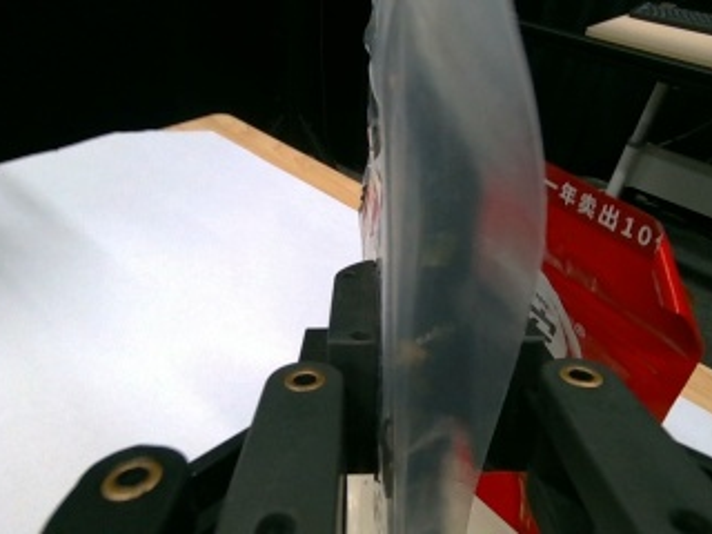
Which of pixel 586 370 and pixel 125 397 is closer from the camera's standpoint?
pixel 586 370

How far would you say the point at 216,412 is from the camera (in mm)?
343

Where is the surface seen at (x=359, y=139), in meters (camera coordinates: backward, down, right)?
(-1.784, -0.472, 0.014)

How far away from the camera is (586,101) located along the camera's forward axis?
188.5 centimetres

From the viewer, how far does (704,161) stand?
4.858 ft

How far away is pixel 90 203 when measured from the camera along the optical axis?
530mm

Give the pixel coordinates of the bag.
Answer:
[450, 256]

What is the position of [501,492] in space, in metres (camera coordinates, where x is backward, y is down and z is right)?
(-0.247, 0.117, 0.075)

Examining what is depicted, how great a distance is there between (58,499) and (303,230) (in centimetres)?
31.4

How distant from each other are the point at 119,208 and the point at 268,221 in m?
0.16

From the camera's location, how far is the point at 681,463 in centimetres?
5.3

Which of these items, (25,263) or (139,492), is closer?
(139,492)

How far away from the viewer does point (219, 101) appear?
1462 mm

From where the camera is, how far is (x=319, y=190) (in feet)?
1.98

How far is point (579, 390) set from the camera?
0.226 feet

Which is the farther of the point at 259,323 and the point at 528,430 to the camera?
the point at 259,323

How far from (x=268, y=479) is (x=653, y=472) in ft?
0.14

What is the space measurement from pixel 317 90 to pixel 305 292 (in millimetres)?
1333
